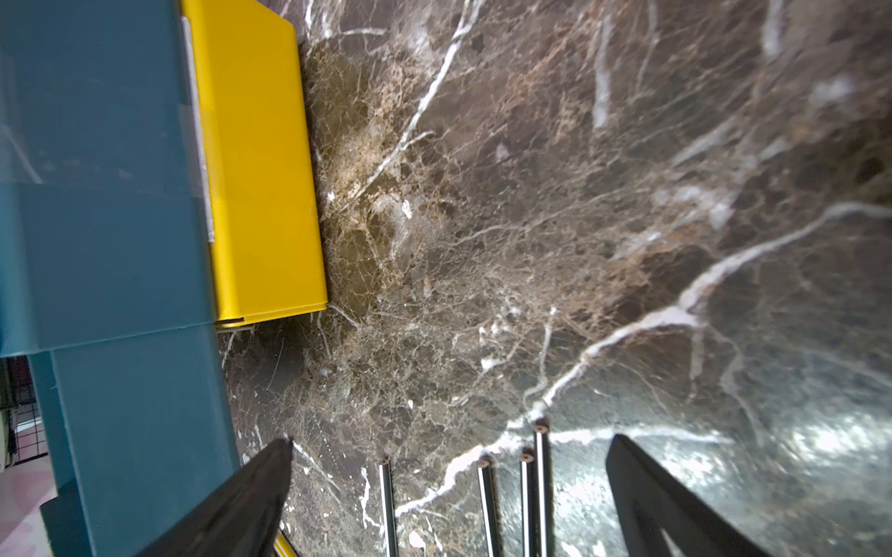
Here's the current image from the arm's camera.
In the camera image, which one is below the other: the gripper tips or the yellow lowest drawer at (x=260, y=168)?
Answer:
The gripper tips
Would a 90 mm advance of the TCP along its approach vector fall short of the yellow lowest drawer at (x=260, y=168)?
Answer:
Yes
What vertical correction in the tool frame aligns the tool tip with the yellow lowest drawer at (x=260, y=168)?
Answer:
Up 57 mm
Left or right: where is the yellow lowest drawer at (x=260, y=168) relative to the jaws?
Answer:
Left
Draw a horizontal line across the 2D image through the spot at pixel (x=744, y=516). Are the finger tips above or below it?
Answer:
Above
